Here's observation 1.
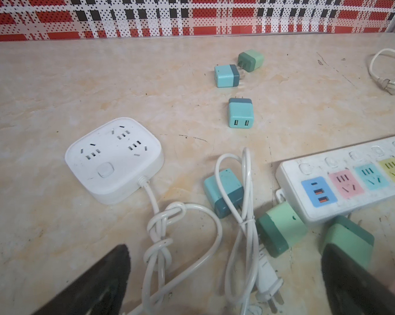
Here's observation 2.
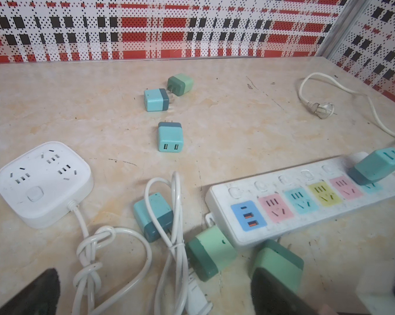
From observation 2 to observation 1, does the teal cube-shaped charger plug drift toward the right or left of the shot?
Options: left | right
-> right
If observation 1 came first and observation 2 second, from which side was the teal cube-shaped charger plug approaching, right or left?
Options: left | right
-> right
